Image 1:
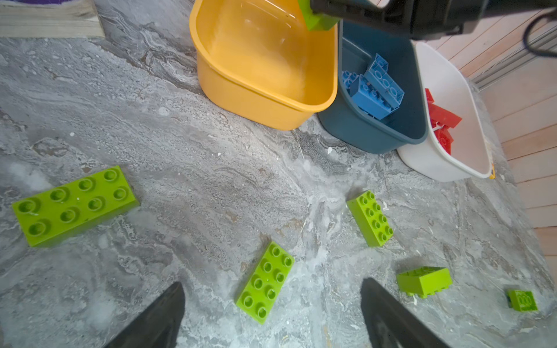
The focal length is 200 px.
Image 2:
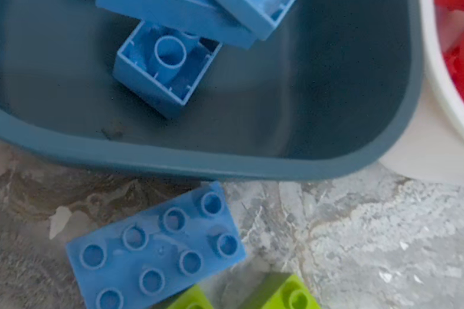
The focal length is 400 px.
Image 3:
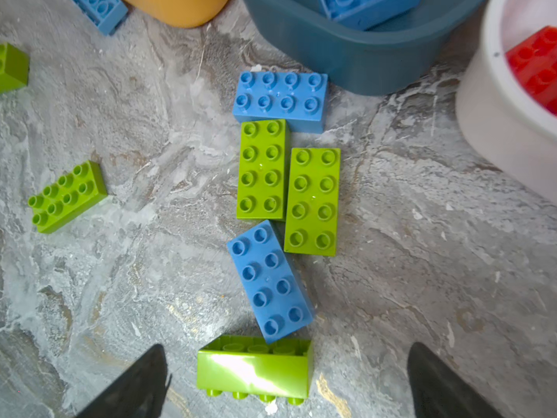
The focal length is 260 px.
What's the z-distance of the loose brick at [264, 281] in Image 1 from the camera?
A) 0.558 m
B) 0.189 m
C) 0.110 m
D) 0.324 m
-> B) 0.189 m
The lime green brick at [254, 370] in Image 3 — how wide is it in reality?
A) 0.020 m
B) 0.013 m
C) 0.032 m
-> C) 0.032 m
